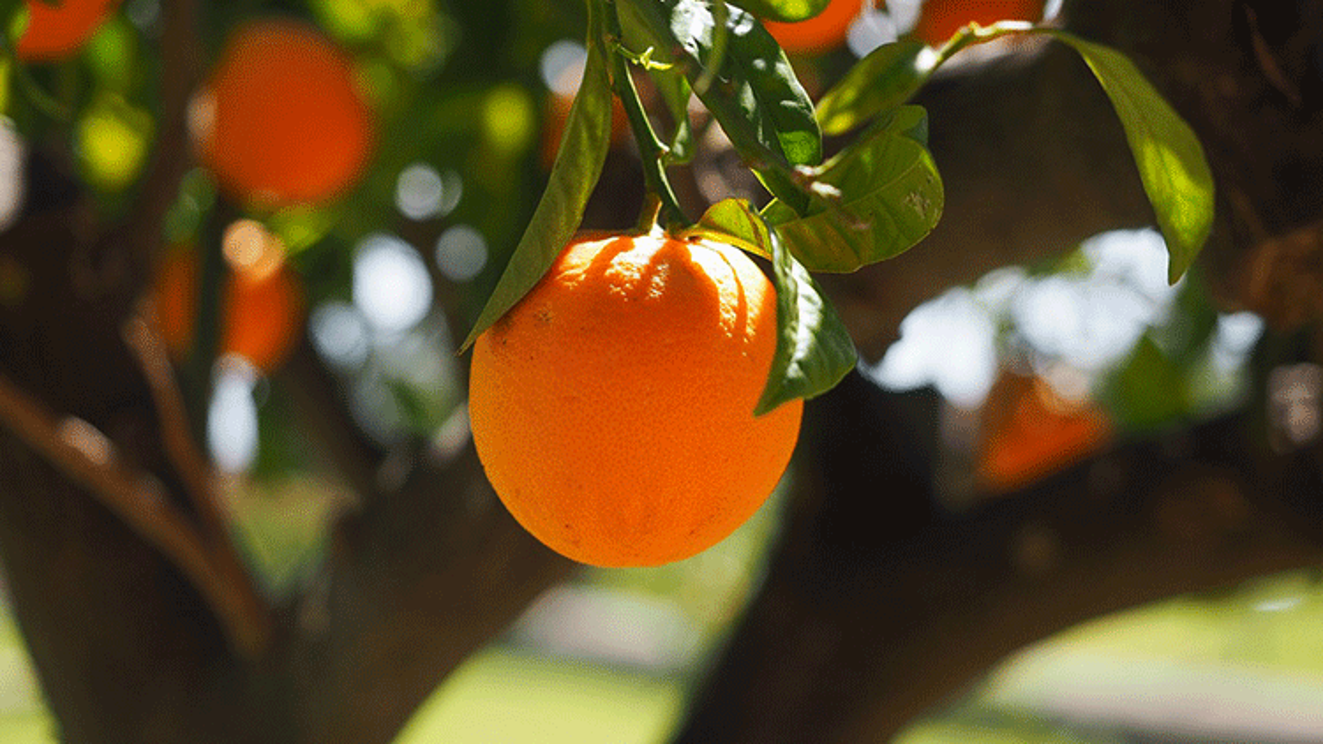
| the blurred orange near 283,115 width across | 73 millimeters |
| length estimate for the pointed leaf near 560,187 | 80 millimeters |
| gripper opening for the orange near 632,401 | 75 millimeters |
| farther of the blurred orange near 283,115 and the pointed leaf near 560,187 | The blurred orange |
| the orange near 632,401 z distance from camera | 423 millimeters |
